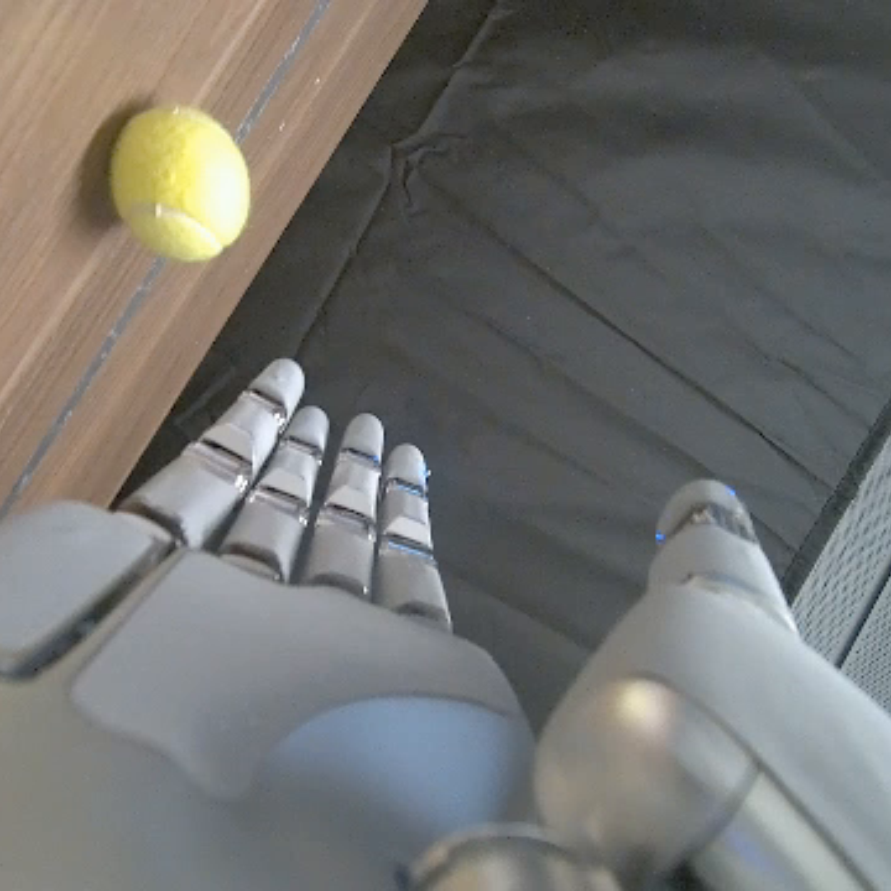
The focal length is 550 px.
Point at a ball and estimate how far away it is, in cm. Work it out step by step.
Location: (184, 181)
Endpoints: (110, 183), (248, 183)
Size in pixels = 248 - 110 = 138 px
Actual size ≈ 6.2 cm
Depth = focal length * actual size / size in pixels = 550 * 6.2 / 138 = 24.7 cm
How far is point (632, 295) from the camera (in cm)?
70.7
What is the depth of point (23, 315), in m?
0.27
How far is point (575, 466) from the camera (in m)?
0.71
